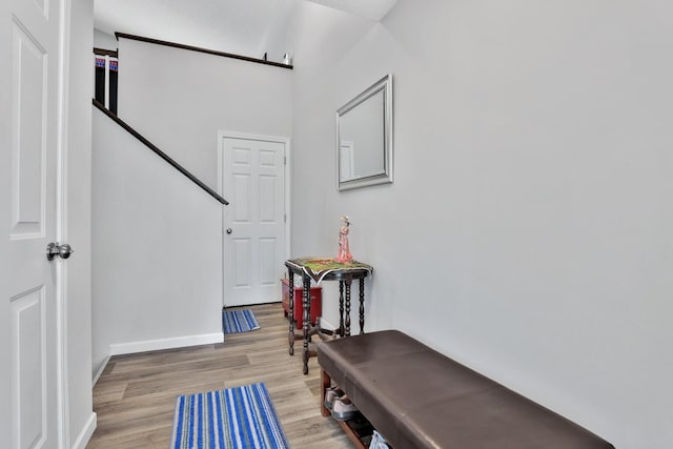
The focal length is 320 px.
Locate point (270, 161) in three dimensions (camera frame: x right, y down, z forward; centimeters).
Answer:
(-83, -80, 410)

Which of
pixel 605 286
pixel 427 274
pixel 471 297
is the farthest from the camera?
pixel 427 274

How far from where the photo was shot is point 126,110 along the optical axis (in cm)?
357

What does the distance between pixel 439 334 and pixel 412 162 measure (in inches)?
38.2

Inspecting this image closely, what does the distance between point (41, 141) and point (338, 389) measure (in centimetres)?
167

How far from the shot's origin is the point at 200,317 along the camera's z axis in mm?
2820

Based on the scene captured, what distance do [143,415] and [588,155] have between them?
2382 mm

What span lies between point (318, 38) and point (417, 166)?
7.27 ft

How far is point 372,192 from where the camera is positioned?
92.3 inches

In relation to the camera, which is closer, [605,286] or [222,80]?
[605,286]

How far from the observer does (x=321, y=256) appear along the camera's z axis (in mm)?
3238

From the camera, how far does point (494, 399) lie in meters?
1.16

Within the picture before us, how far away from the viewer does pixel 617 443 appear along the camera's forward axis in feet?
3.24

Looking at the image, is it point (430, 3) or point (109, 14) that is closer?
point (430, 3)

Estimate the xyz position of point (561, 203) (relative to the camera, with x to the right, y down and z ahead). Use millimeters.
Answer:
(785, -74, 1134)

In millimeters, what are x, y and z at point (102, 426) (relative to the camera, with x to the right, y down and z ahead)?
(-1215, 1048, 1684)

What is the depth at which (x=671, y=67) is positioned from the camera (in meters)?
0.87

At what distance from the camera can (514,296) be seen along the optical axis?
1302 millimetres

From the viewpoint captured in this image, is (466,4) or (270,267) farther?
(270,267)

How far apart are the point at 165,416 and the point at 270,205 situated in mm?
2660

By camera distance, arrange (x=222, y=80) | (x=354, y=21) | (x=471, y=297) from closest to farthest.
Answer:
(x=471, y=297) < (x=354, y=21) < (x=222, y=80)

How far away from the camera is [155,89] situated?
364 cm

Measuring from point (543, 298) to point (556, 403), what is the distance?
366mm
